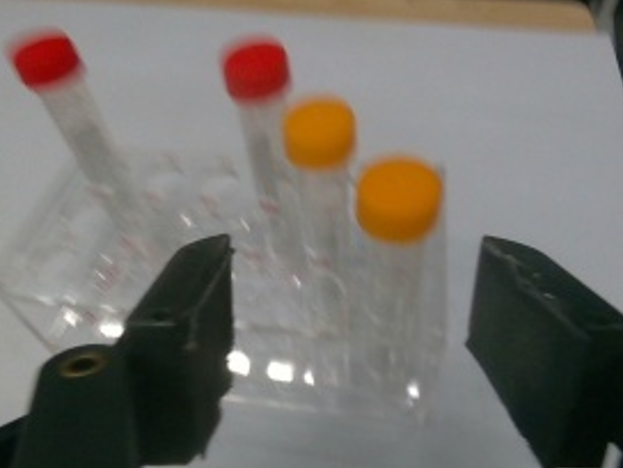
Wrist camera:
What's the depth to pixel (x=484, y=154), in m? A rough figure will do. It's roughly 0.30 m from the lens.
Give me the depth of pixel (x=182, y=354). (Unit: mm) The depth is 69 mm.
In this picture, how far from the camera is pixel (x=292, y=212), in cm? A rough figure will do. Around 19 cm.
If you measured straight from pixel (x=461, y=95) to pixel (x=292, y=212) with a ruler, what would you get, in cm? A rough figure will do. Around 21 cm.
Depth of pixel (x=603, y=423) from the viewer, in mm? It's about 72 mm away.
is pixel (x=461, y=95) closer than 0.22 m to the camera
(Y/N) N
